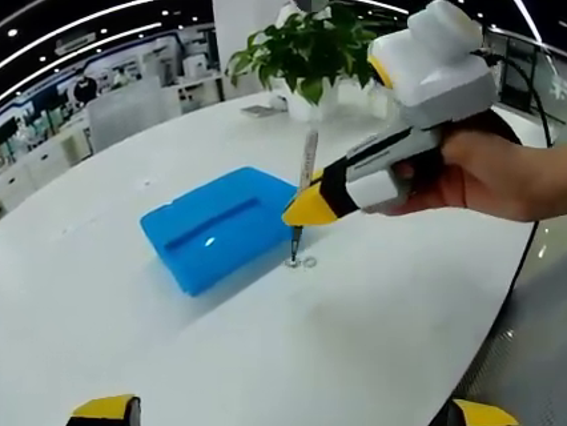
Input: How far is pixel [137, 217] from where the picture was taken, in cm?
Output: It's 42.9 cm away.
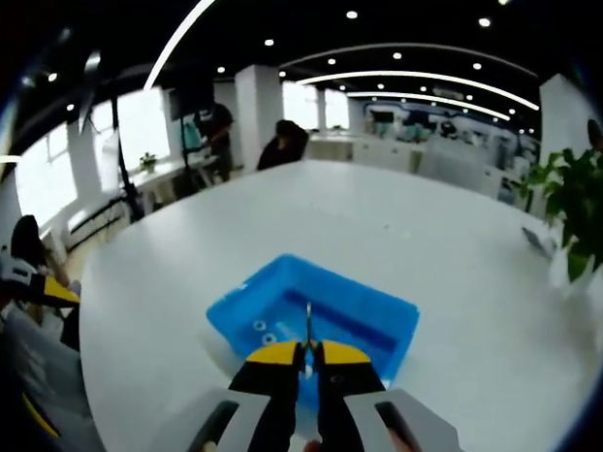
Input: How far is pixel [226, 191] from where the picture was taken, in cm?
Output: It's 70.7 cm away.
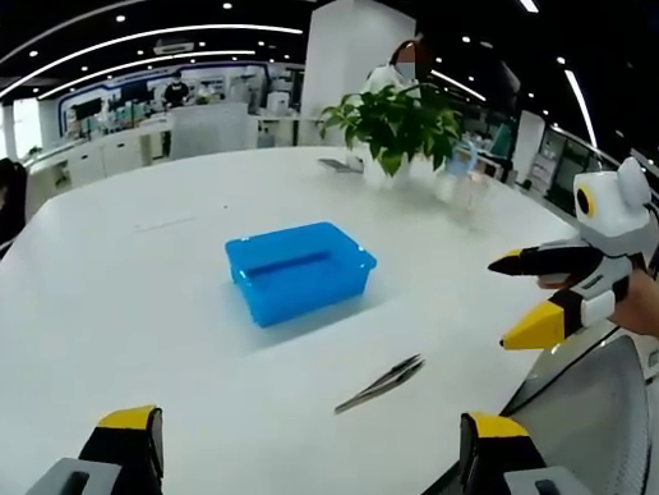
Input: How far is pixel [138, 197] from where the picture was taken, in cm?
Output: It's 58.5 cm away.
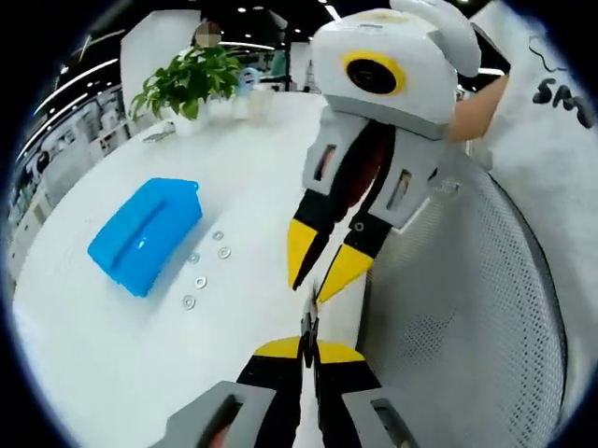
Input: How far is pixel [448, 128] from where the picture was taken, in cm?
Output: It's 7.3 cm away.
